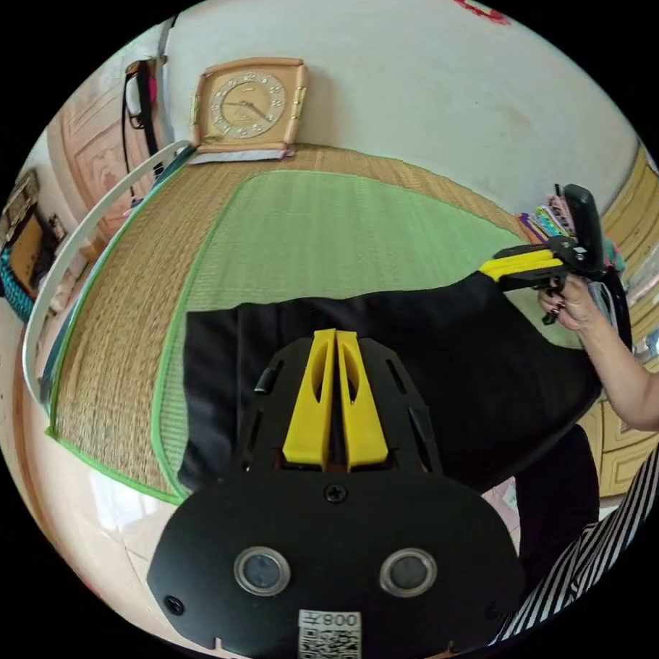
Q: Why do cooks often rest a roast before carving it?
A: Resting helps the meat hold on to more of its juices when it is cut.
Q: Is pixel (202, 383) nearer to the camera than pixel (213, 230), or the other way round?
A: Pixel (202, 383).
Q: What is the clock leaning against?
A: The clock is leaning against the pale wall at the back.
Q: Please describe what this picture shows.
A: A fisheye view from a gripper with yellow jaws shows a black cloth item laid on a woven mat with green edging, while a person on the right holds another yellow-jawed gripper and a clock leans against the wall.
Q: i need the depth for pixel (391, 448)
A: 0.061 metres or so.
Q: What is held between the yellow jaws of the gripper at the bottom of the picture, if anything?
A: Nothing that can be seen.
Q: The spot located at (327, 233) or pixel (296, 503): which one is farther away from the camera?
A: The spot located at (327, 233), it's more distant.
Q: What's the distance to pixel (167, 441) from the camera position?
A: Roughly 0.163 metres from the viewpoint.
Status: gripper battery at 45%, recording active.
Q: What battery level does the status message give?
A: The gripper battery is at 45%.
